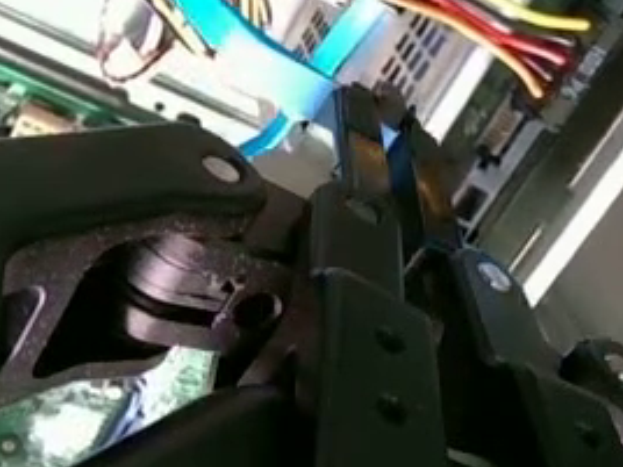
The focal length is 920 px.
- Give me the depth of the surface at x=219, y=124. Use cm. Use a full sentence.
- As far as I can tell, the surface at x=219, y=124 is 33.1cm from the camera.
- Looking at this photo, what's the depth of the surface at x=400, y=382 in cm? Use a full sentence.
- In camera coordinates, the surface at x=400, y=382 has a depth of 8.9cm.
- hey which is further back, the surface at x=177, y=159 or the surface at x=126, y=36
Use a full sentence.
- Looking at the surface at x=177, y=159 and the surface at x=126, y=36, the one further back is the surface at x=126, y=36.
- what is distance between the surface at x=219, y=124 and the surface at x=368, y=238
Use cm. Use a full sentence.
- Measured point to point, the surface at x=219, y=124 and the surface at x=368, y=238 are 22.2cm apart.
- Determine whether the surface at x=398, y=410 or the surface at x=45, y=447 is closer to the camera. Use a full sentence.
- In the depth comparison of the surface at x=398, y=410 and the surface at x=45, y=447, the closer one is the surface at x=398, y=410.
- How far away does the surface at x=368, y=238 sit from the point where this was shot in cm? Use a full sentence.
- The z-distance from the camera to the surface at x=368, y=238 is 11.6cm.
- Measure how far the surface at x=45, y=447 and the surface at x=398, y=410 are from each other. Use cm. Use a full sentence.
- Measured point to point, the surface at x=45, y=447 and the surface at x=398, y=410 are 33.1cm apart.
